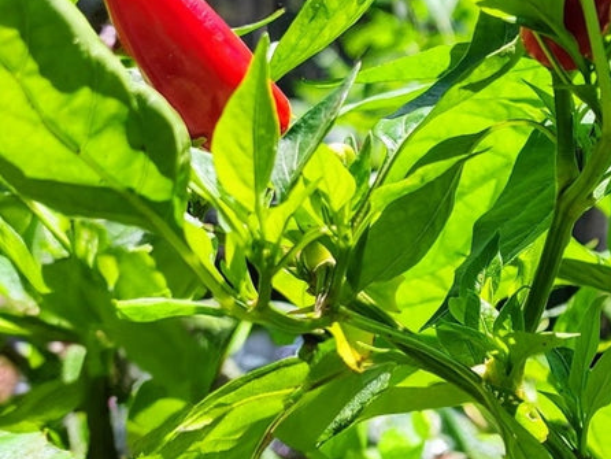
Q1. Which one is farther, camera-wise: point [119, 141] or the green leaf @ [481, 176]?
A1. The green leaf @ [481, 176].

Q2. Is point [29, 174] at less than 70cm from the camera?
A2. Yes.

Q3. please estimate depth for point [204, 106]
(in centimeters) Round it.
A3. Approximately 41cm.

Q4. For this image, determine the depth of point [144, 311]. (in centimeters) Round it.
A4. Approximately 41cm.

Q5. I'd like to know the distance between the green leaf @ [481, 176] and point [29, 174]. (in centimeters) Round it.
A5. Approximately 15cm.

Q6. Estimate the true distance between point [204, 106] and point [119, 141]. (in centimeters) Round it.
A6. Approximately 7cm.

